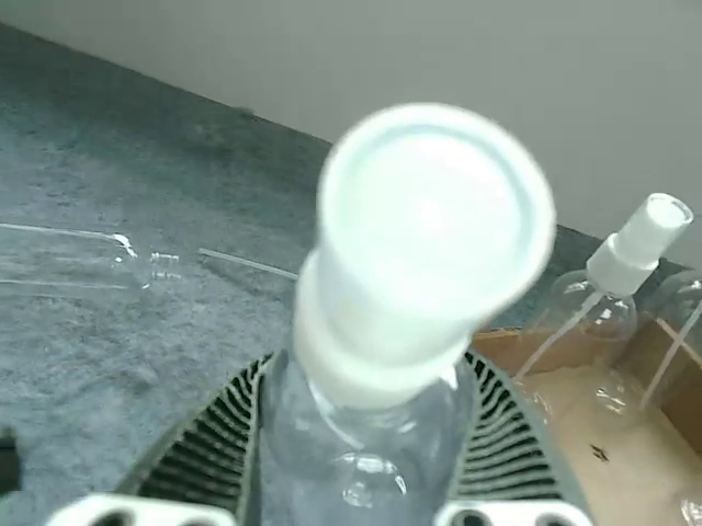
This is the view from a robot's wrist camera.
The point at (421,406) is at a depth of 0.097 m.
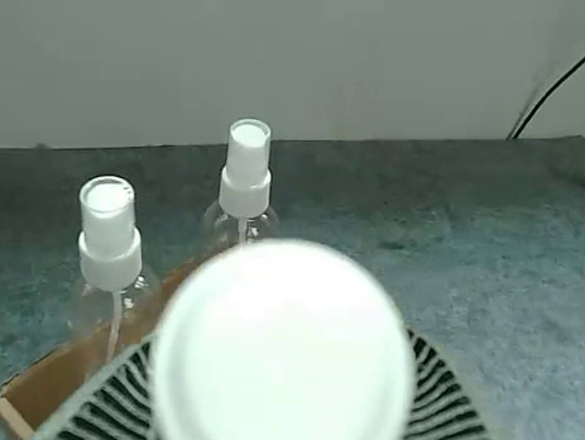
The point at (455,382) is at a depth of 0.096 m.
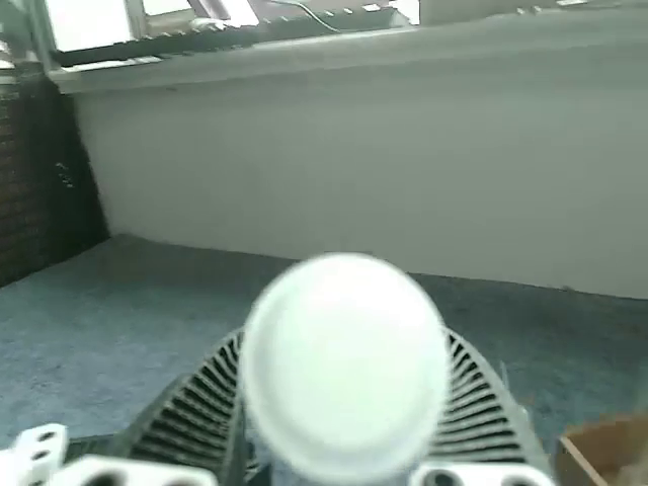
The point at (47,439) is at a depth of 0.150 m.
